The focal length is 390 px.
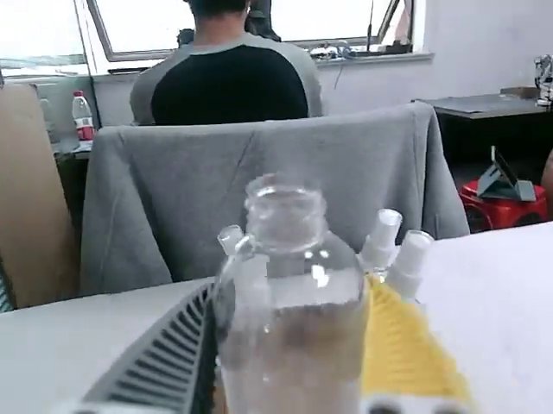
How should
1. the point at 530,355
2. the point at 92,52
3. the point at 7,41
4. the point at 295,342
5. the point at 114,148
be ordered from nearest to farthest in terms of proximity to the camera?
the point at 295,342 → the point at 530,355 → the point at 114,148 → the point at 7,41 → the point at 92,52

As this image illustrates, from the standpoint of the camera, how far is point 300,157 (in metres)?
0.489

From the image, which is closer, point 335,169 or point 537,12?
point 335,169

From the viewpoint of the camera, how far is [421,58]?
210.9 cm

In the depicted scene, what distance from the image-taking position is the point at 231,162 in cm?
47.0

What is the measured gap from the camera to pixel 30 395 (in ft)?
1.162

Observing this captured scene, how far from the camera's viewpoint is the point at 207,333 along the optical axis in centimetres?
10.0

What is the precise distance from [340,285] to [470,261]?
0.471 m

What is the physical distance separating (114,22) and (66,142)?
0.784m

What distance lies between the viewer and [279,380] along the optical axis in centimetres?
9.8

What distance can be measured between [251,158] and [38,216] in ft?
2.259

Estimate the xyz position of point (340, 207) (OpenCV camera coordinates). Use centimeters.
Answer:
(8.6, 0.0, 53.1)

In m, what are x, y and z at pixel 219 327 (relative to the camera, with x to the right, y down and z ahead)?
(-0.015, 0.032, 0.103)

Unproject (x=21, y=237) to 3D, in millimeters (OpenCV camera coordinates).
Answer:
(-547, 64, 835)

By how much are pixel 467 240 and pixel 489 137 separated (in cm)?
153.1

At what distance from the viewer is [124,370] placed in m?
0.083

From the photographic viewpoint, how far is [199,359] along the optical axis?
0.090 m

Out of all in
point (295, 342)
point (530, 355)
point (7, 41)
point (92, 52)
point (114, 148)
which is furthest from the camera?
point (92, 52)

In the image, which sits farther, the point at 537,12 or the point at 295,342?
the point at 537,12

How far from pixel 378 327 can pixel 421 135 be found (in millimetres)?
493

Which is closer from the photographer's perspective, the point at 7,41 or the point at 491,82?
the point at 7,41

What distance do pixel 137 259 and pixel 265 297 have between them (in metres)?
0.432

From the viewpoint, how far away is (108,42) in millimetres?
1892
